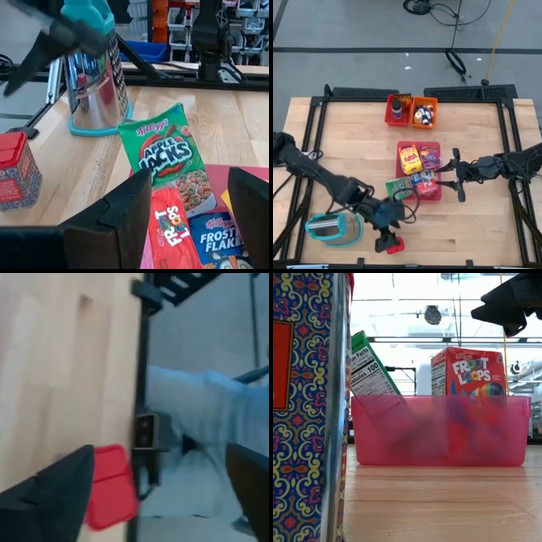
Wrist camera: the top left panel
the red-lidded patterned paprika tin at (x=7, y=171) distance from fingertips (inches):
10.2
